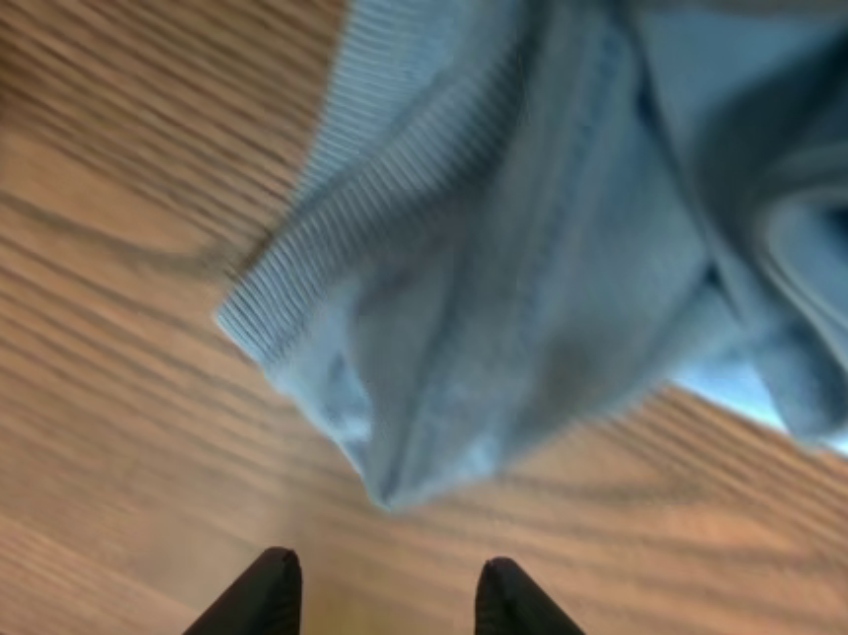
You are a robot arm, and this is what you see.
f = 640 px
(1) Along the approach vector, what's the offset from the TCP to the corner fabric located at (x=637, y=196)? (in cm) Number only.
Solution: 2.4
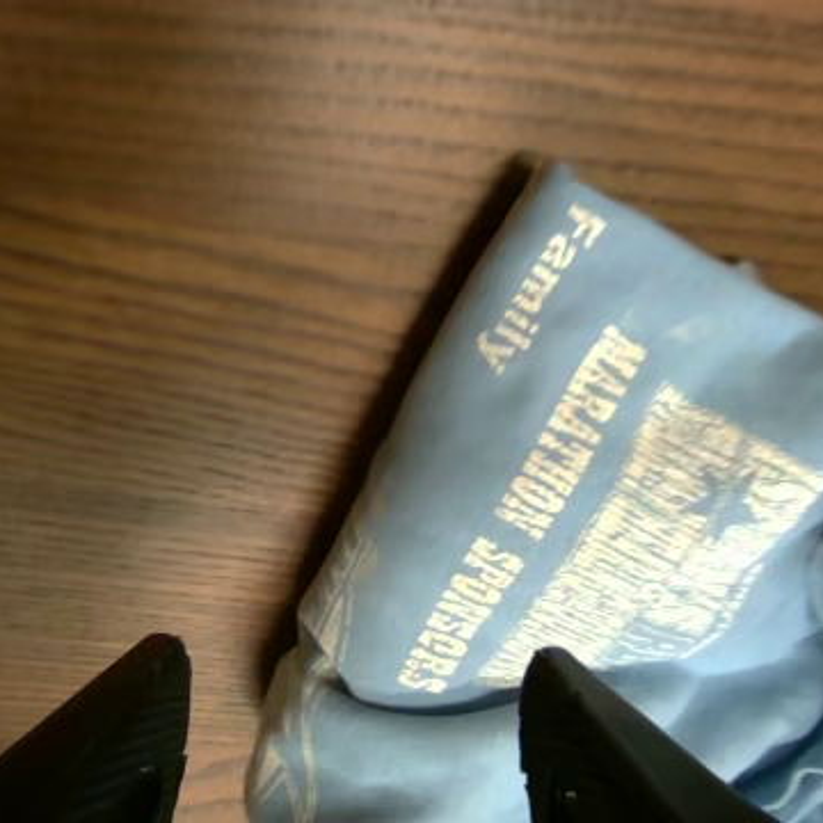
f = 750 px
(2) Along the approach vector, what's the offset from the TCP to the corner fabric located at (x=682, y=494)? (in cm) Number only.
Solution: 7.7
